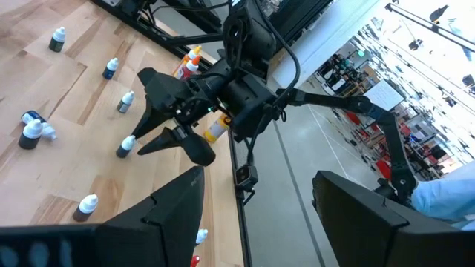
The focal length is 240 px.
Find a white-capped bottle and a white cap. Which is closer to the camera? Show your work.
White-capped bottle: pixel (128, 99), depth ≈ 43.5 cm
White cap: pixel (87, 205), depth ≈ 27.8 cm
Depths: 27.8 < 43.5
Closer: white cap
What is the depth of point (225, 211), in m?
0.445
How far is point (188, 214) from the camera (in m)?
0.078
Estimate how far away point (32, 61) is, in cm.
39.2
